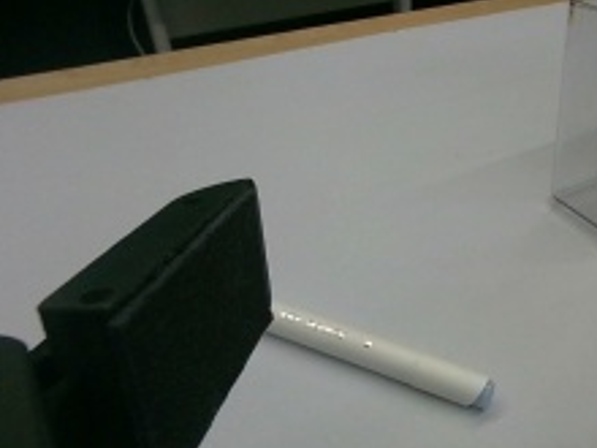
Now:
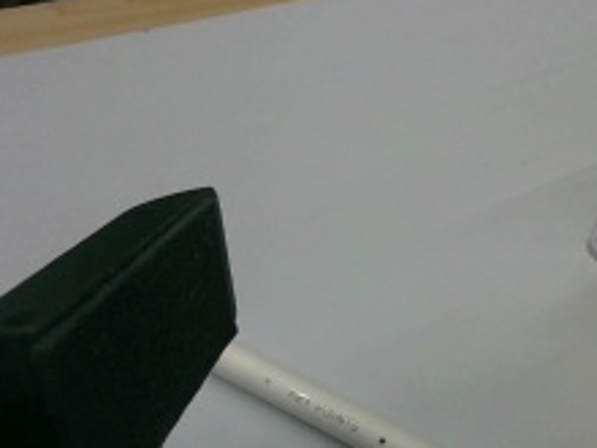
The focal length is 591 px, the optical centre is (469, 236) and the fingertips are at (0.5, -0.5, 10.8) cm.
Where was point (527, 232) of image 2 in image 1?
[494, 193]
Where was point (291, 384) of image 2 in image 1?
[286, 311]
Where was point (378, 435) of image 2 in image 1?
[362, 342]
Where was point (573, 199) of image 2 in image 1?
[527, 169]
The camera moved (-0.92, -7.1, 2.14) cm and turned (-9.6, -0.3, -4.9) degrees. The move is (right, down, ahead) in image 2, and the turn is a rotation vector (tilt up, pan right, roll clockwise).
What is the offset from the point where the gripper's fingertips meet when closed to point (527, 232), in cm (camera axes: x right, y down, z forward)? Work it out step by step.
In image 1: (494, 193)
Lens distortion: small
With the camera's turn undone = (494, 193) rotated by (9.6, 0.3, 4.9) degrees = (506, 94)
Shift in y = 94 − 232 = -138 px
Pixels from centre = 94 − 236 = -142 px
Depth = (focal length × move down − pixels from centre × move ahead) ÷ shift = (591 × (-7.1) − (-142) × 2.14) ÷ (-138) = (-4196.1 − (-303.88)) ÷ (-138) = -3892.22 ÷ (-138) = 28.2 cm
Right of the camera = (x − centre x) × depth ÷ focal length = (527 − 469) × 28.2 ÷ 591 = 2.8 cm
Down from the camera = (y − centre y) × depth ÷ focal length = (232 − 236) × 28.2 ÷ 591 = -0.2 cm
Offset = (right, down, depth) − fingertips = (2.8, -0.2, 28.2) − (0.5, -0.5, 10.8) = (2.3, 0.3, 17.4) cm
If I closed now, would that point be between the fingertips? no
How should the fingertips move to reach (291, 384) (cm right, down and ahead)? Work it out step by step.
In image 1: (286, 311)
Lens distortion: small
With the camera's turn undone = (286, 311) rotated by (9.6, 0.3, 4.9) degrees = (289, 196)
Shift in y = 196 − 384 = -188 px
Pixels from centre = 196 − 236 = -40 px
Depth = (focal length × move down − pixels from centre × move ahead) ÷ shift = (591 × (-7.1) − (-40) × 2.14) ÷ (-188) = (-4196.1 − (-85.6)) ÷ (-188) = -4110.5 ÷ (-188) = 21.9 cm
Right of the camera = (x − centre x) × depth ÷ focal length = (291 − 469) × 21.9 ÷ 591 = -6.6 cm
Down from the camera = (y − centre y) × depth ÷ focal length = (384 − 236) × 21.9 ÷ 591 = 5.5 cm
Offset = (right, down, depth) − fingertips = (-6.6, 5.5, 21.9) − (0.5, -0.5, 10.8) = (-7.1, 6.0, 11.1) cm
If I closed now, would that point be between the fingertips? no
